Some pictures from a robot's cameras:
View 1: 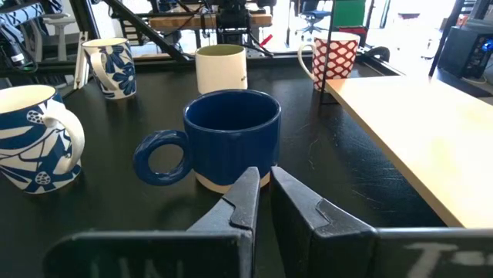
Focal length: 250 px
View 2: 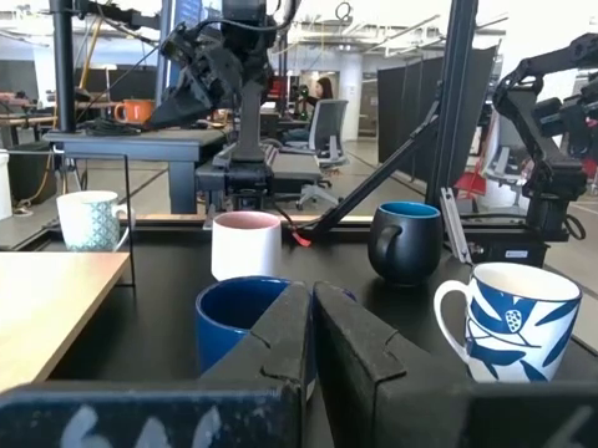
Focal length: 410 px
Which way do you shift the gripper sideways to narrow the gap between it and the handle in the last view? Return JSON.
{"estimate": "right"}

